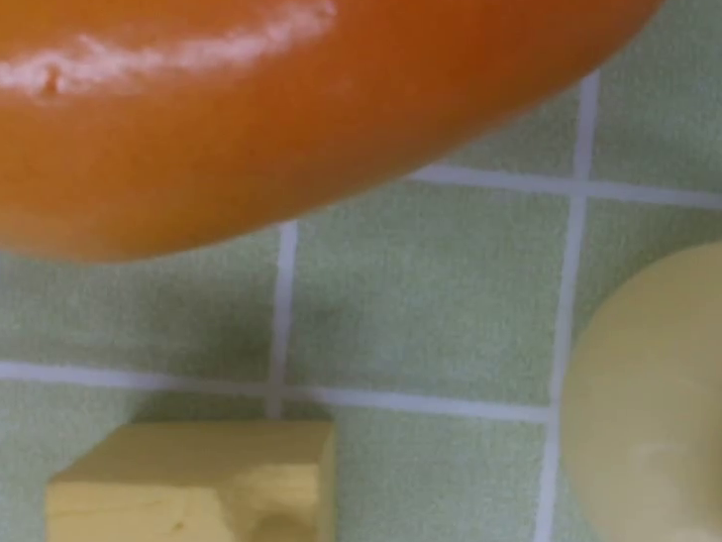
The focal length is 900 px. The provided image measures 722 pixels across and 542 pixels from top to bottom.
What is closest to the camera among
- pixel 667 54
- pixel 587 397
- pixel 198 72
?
pixel 198 72

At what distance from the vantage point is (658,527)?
0.12 meters

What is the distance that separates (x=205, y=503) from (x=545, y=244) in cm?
7.0

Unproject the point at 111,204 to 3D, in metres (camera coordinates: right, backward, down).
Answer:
(-0.030, -0.113, -0.008)

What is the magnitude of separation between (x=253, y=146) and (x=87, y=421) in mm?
73

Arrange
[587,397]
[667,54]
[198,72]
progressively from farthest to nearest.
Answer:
[667,54], [587,397], [198,72]

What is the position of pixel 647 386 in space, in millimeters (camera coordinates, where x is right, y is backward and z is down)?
(39, -121, 16)

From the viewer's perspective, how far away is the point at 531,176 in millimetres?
151

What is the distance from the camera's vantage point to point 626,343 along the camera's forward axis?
4.91 inches

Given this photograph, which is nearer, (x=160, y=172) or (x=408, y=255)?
(x=160, y=172)

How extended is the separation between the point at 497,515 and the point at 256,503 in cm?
4.9

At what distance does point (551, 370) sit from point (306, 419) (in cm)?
4.3

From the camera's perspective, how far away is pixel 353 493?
157 millimetres

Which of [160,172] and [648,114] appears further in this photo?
[648,114]

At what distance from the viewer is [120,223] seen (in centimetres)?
11.6

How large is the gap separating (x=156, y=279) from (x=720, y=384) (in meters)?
0.09

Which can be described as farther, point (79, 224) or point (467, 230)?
point (467, 230)

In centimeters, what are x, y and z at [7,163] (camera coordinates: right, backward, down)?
(-4.1, -11.0, -1.3)

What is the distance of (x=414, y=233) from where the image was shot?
0.502 ft

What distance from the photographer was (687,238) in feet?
0.49

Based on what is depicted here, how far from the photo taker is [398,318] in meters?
0.15

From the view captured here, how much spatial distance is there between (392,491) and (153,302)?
52mm

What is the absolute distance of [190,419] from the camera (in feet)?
0.52
